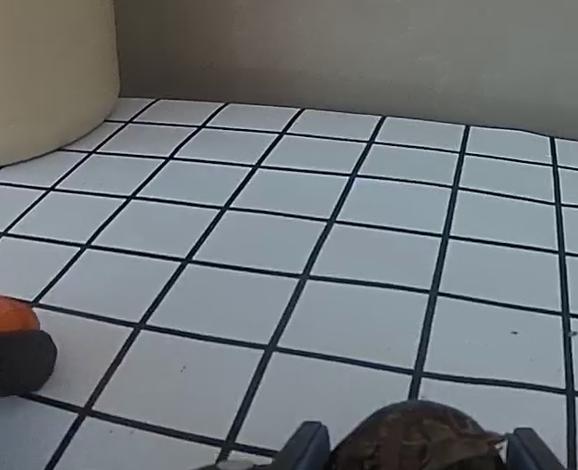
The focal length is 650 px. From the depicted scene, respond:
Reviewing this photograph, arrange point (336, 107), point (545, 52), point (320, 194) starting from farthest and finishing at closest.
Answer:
1. point (336, 107)
2. point (545, 52)
3. point (320, 194)

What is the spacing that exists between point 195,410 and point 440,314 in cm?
8.9

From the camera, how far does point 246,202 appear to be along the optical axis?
29.3 cm

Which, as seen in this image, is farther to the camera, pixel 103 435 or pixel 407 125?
pixel 407 125

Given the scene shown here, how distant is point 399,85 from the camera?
0.38m

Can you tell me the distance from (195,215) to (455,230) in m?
0.11

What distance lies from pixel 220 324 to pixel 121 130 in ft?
0.61

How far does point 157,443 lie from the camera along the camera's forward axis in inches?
7.05

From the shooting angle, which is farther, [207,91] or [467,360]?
[207,91]

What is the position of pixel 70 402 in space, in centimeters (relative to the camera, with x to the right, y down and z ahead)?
(-6.9, 5.0, 19.4)

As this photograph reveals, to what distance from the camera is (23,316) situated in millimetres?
194

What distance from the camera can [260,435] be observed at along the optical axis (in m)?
0.18

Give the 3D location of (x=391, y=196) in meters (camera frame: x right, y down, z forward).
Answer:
(0.045, -0.017, 0.292)

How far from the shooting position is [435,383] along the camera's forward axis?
194mm

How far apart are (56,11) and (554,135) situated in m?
0.29

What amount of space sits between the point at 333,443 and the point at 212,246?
0.11 meters

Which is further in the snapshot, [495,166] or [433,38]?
[433,38]

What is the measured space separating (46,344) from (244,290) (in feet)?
0.25

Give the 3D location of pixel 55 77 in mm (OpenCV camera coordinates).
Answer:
(-125, -83, 329)

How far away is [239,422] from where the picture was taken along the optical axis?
7.28 inches

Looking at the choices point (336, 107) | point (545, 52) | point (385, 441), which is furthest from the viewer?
point (336, 107)

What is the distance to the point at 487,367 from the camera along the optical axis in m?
0.20

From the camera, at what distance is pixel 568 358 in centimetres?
19.9
